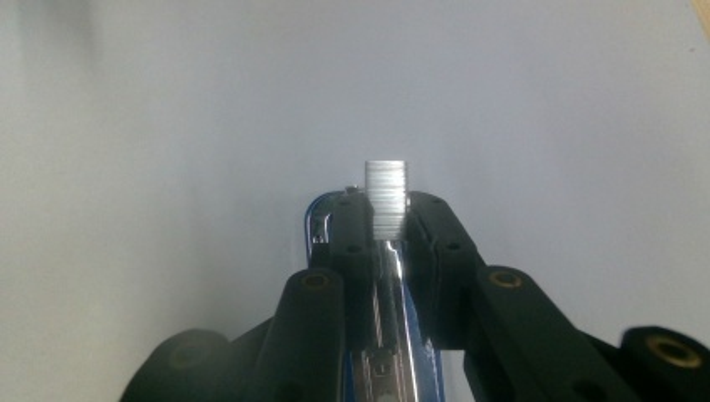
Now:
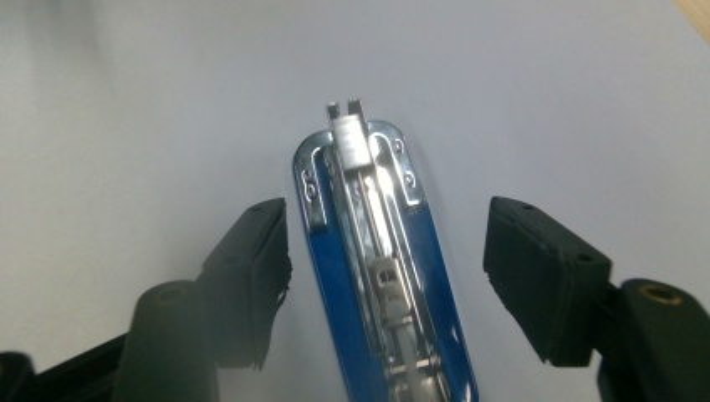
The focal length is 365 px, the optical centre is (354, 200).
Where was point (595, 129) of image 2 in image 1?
[612, 217]
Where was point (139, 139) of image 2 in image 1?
[153, 164]
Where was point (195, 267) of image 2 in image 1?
[202, 308]
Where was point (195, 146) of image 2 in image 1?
[208, 180]
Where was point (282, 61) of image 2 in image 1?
[304, 93]
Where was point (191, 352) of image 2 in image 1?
on the gripper
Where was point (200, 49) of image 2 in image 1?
[220, 67]
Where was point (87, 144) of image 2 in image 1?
[101, 163]
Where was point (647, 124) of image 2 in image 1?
[665, 218]
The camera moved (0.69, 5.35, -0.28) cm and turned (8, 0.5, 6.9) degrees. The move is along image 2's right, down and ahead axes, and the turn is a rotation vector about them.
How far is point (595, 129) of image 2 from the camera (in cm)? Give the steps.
Same point in image 1: (612, 217)
Lens distortion: small
Corrected for the turn = (612, 217) rotated by (-8, -0.5, -6.9) degrees = (613, 237)
Shift in y = 237 - 129 = 108 px
Pixels from centre = 237 - 200 = 37 px
Depth = (focal length × move down - pixels from centre × move ahead) / shift = (365 × 5.35 - 37 × (-0.28)) / 108 = (1952.75 - (-10.36)) / 108 = 1963.11 / 108 = 18.2 cm
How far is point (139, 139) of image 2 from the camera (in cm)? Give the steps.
Same point in image 1: (153, 164)
Lens distortion: small
Corrected for the turn = (153, 164) rotated by (-8, -0.5, -6.9) degrees = (149, 240)
Shift in y = 240 - 139 = 101 px
Pixels from centre = 240 - 200 = 40 px
Depth = (focal length × move down - pixels from centre × move ahead) / shift = (365 × 5.35 - 40 × (-0.28)) / 101 = (1952.75 - (-11.2)) / 101 = 1963.95 / 101 = 19.4 cm
